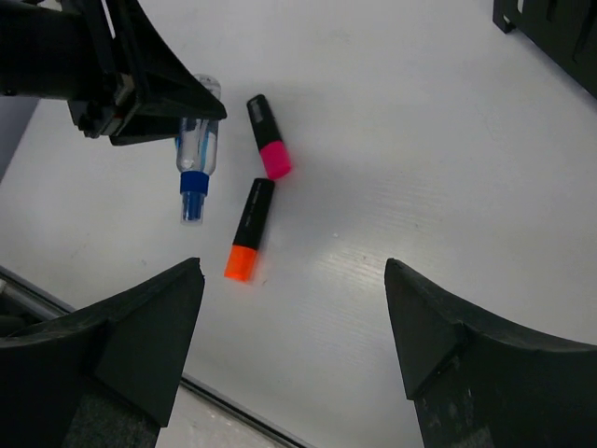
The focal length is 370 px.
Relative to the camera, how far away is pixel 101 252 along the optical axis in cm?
45.5

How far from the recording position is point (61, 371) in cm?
6.5

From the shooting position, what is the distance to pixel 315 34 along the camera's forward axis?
0.409m

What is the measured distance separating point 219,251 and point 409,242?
19.2 cm

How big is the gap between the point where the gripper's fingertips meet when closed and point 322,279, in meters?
0.180

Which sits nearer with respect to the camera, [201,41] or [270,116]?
[270,116]

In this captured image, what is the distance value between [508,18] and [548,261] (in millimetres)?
201

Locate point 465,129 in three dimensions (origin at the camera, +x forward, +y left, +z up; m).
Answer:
(0.309, -0.135, 0.078)

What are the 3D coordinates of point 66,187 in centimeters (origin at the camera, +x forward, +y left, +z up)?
(52.5, 34.8, 5.0)

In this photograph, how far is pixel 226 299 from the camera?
0.360 metres

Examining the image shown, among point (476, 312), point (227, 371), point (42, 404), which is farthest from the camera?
point (227, 371)

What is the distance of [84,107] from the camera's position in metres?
0.260

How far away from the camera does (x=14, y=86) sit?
21.7 cm

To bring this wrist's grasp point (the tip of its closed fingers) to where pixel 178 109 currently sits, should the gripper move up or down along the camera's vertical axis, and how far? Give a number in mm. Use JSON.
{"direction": "up", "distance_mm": 102}

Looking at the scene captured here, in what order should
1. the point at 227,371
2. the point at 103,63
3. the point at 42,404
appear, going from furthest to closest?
the point at 227,371
the point at 103,63
the point at 42,404

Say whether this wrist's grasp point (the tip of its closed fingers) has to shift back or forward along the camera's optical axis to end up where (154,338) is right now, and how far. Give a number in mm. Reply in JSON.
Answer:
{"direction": "back", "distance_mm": 46}

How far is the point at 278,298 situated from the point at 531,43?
0.311 metres

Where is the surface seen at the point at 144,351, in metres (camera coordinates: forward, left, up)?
(0.097, 0.043, -0.035)

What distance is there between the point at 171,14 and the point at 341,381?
0.548 metres

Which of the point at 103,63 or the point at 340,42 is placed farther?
the point at 340,42

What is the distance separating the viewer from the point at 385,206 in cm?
31.9

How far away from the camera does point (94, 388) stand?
0.075 metres

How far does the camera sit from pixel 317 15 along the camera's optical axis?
416mm

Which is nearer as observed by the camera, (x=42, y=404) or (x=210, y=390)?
(x=42, y=404)

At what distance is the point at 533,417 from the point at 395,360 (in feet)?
0.789

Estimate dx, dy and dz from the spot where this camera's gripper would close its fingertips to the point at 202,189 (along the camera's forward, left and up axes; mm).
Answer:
(143, 77, 44)

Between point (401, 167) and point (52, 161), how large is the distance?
0.533 meters
